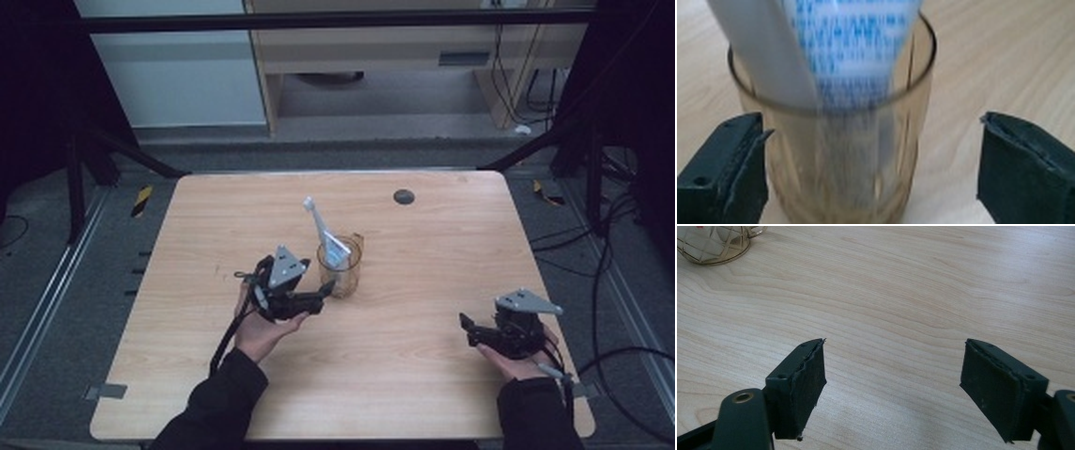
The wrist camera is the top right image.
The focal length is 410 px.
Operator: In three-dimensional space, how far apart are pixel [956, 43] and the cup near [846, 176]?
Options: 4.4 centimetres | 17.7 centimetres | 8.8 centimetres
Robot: 17.7 centimetres
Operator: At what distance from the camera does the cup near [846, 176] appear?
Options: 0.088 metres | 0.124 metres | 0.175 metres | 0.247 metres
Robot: 0.175 metres
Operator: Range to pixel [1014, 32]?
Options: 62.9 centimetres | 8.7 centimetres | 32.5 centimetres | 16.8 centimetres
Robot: 32.5 centimetres
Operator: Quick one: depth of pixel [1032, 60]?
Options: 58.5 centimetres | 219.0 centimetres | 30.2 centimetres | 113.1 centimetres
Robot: 30.2 centimetres
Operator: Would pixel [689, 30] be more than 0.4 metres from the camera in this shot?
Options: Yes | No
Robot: No
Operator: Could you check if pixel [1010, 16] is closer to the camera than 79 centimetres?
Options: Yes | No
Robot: Yes
